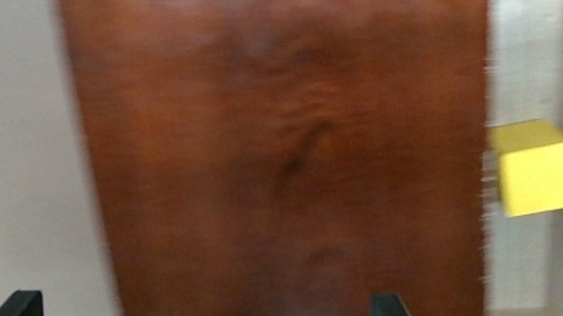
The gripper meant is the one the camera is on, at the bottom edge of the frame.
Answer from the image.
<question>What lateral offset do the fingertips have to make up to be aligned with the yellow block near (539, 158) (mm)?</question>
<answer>210 mm to the right.</answer>
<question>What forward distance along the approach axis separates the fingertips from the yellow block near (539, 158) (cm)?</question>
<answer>21.0 cm.</answer>
